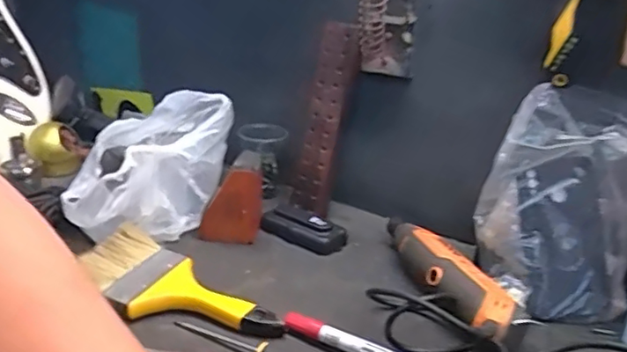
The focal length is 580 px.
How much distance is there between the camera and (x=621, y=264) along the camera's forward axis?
593mm

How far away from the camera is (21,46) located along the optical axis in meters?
0.860

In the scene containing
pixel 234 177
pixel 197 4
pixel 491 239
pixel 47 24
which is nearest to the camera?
pixel 491 239

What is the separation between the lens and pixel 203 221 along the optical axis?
0.703 metres

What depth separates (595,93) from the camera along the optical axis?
57.7 centimetres

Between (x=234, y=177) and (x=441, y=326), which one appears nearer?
(x=441, y=326)

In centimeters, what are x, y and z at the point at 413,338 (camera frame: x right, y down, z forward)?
(9.3, 15.1, 54.3)

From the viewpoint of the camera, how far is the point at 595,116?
593 millimetres

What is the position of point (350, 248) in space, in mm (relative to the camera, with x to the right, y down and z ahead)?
(45, 88, 706)

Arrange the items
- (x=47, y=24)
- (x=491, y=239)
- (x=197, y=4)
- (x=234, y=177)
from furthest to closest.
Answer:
(x=47, y=24) → (x=197, y=4) → (x=234, y=177) → (x=491, y=239)

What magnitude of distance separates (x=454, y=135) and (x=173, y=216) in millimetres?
361

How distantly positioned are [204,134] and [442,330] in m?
0.353

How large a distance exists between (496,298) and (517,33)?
0.943 feet

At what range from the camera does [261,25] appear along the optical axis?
2.751ft

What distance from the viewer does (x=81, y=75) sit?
104.2 centimetres

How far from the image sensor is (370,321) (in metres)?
0.585

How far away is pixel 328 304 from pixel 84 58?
0.673 m

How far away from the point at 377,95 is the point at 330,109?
0.067 m

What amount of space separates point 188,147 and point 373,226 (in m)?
0.268

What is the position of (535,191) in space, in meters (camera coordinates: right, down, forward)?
(0.222, 0.015, 0.582)

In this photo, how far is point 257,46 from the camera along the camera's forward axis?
2.829ft

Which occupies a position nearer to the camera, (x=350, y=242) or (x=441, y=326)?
(x=441, y=326)
